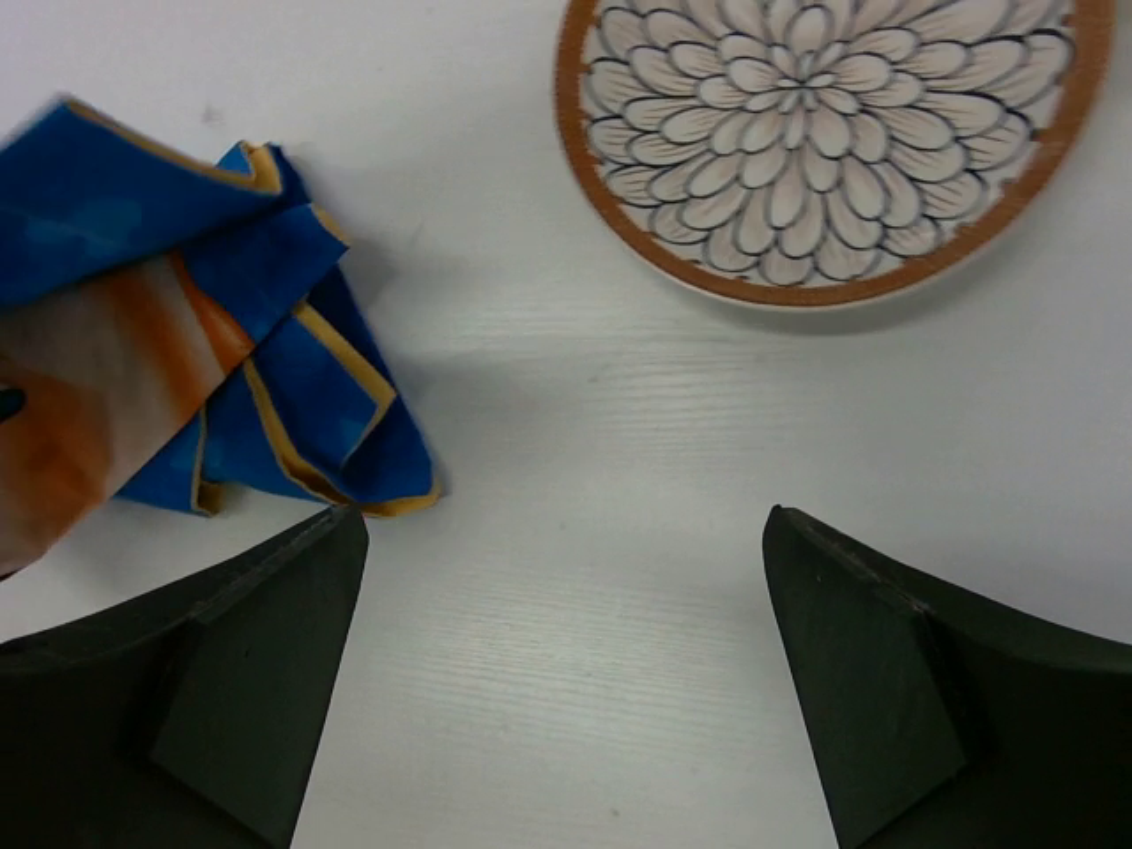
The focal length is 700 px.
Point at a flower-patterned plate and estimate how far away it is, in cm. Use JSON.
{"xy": [814, 142], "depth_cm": 29.1}
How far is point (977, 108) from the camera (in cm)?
27.0
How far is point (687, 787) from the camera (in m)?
0.299
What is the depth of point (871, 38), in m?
0.289
